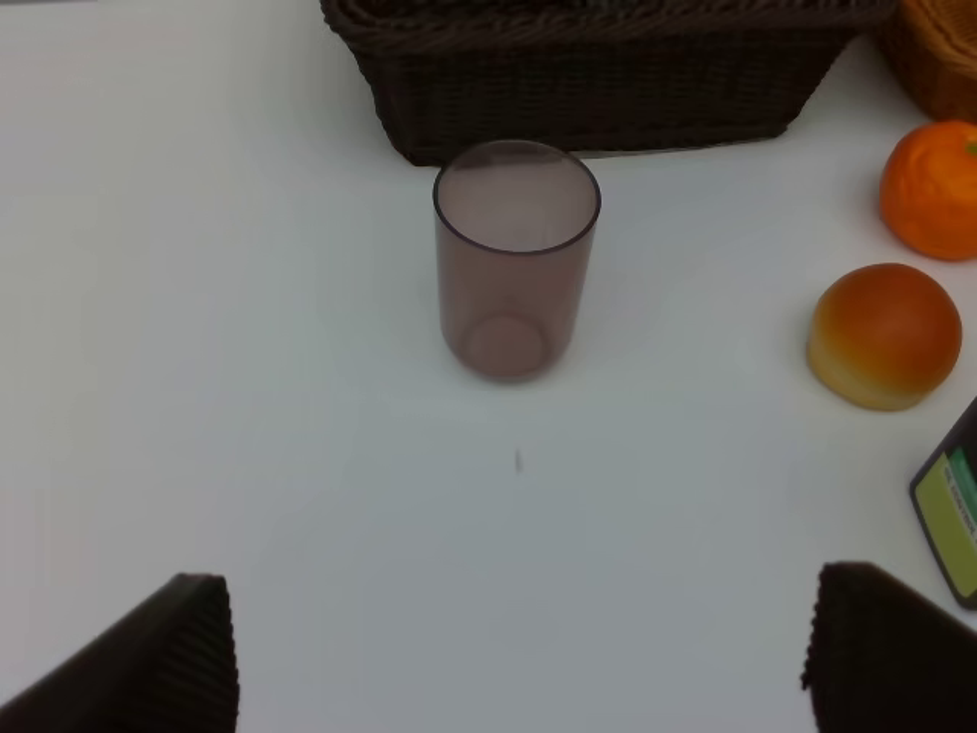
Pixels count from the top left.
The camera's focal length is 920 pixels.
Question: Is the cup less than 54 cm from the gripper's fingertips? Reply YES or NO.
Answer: YES

